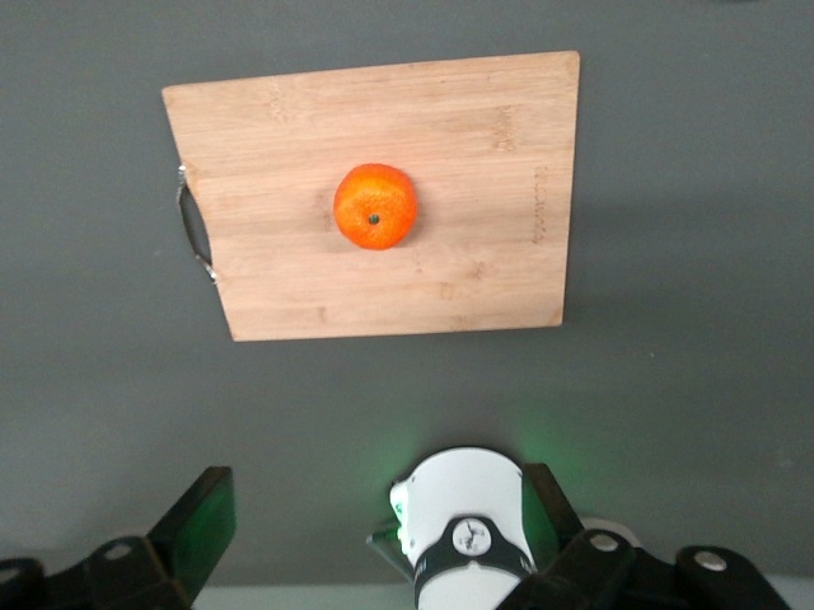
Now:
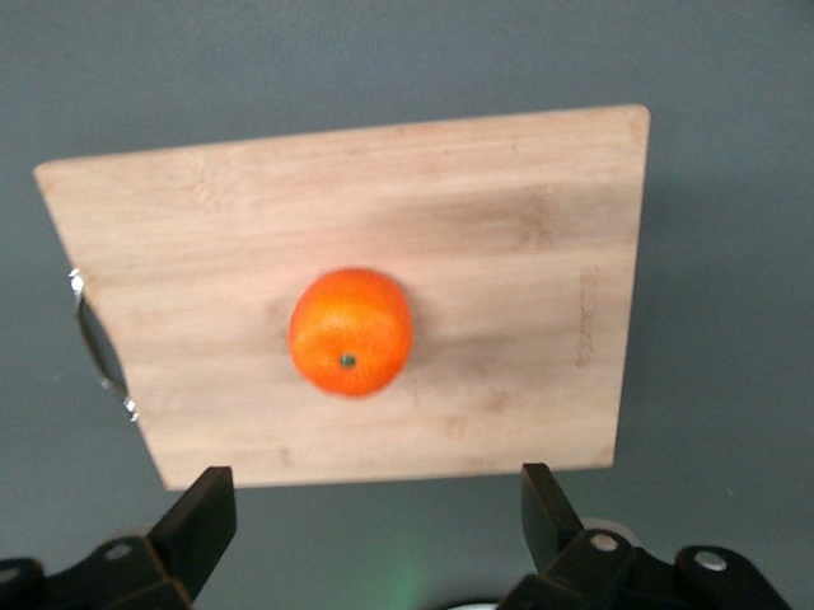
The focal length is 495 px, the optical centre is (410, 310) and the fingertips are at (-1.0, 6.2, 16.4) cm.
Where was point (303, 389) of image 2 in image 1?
[338, 258]
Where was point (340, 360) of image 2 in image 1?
[368, 219]
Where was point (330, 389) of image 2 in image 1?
[360, 242]
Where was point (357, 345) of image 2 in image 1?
[380, 208]
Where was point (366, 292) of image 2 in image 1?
[387, 174]
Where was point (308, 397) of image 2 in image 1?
[341, 264]
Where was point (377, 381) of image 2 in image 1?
[392, 236]
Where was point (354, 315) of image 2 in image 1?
[379, 187]
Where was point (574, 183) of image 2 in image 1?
[529, 105]
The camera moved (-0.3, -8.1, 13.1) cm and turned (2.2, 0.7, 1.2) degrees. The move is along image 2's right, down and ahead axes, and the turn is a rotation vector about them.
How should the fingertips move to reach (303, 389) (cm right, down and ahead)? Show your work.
Same point in image 1: (338, 258)
Lens distortion: small
Corrected for the turn = (338, 258) rotated by (-2.2, -0.7, -1.2) degrees = (331, 279)
Shift in y = 279 - 389 = -110 px
Pixels from centre = 279 - 310 = -31 px
Depth = (focal length · move down - pixels from centre · move ahead) / shift = (495 · (-8.1) - (-31) · 13.1) / (-110) = (-4009.5 - (-406.1)) / (-110) = -3603.4 / (-110) = 32.8 cm
Right of the camera = (x - centre x) · depth / focal length = (303 - 410) · 32.8 / 495 = -7.1 cm
Down from the camera = (y - centre y) · depth / focal length = (389 - 310) · 32.8 / 495 = 5.2 cm
Offset = (right, down, depth) - fingertips = (-7.1, 5.2, 32.8) - (-1.0, 6.2, 16.4) = (-6.1, -1.0, 16.4) cm
If I closed now, would that point be between the fingertips? no
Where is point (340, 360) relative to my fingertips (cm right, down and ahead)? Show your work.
Same point in image 1: (368, 219)
Lens distortion: small
Corrected for the turn = (368, 219) rotated by (-2.2, -0.7, -1.2) degrees = (360, 239)
Shift in y = 239 - 360 = -121 px
Pixels from centre = 239 - 310 = -71 px
Depth = (focal length · move down - pixels from centre · move ahead) / shift = (495 · (-8.1) - (-71) · 13.1) / (-121) = (-4009.5 - (-930.1)) / (-121) = -3079.4 / (-121) = 25.4 cm
Right of the camera = (x - centre x) · depth / focal length = (340 - 410) · 25.4 / 495 = -3.6 cm
Down from the camera = (y - centre y) · depth / focal length = (360 - 310) · 25.4 / 495 = 2.6 cm
Offset = (right, down, depth) - fingertips = (-3.6, 2.6, 25.4) - (-1.0, 6.2, 16.4) = (-2.6, -3.6, 9.0) cm
If I closed now, would that point be between the fingertips? no
